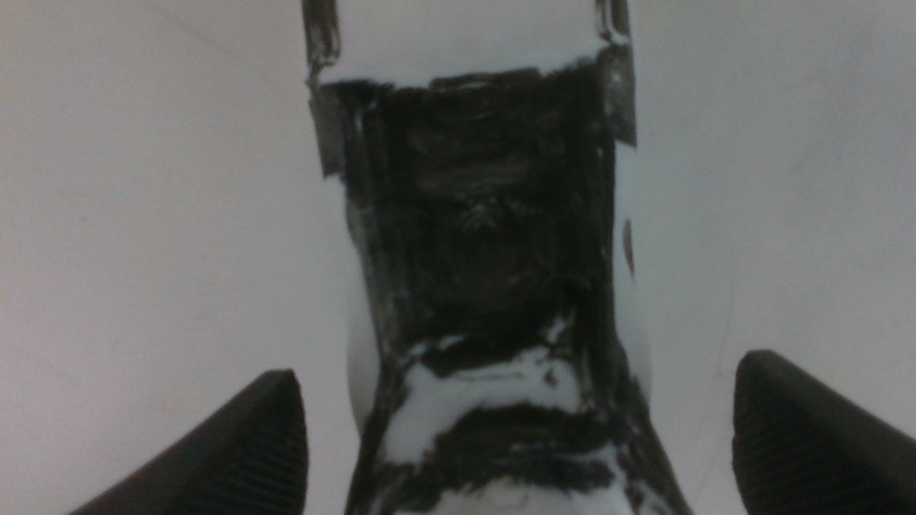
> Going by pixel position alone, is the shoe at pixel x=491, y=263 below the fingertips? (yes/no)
no
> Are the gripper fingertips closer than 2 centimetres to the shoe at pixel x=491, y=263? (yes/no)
no
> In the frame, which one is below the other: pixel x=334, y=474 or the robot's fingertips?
pixel x=334, y=474
